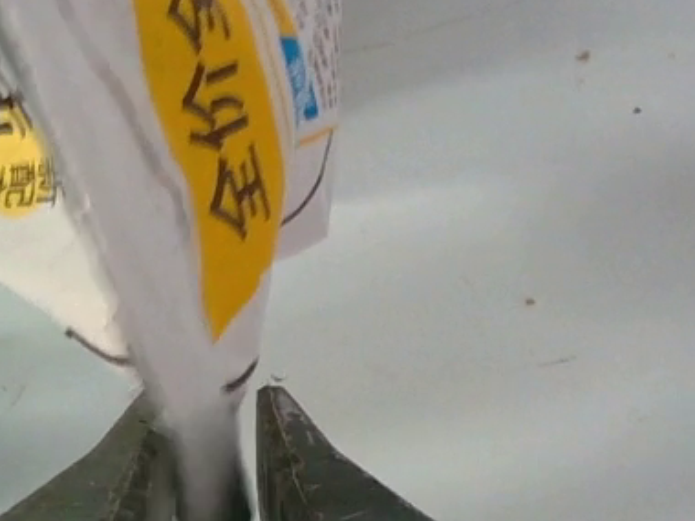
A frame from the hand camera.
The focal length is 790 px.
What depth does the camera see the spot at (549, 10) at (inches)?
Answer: Depth: 17.0 inches.
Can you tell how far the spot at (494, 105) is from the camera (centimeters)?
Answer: Roughly 43.3 centimeters.
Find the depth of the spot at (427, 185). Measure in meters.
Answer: That's 0.429 meters.
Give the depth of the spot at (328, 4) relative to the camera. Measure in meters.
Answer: Roughly 0.203 meters from the viewpoint.
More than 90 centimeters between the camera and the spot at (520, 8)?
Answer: no
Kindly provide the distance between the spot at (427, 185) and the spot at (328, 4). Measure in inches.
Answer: About 9.1 inches apart.
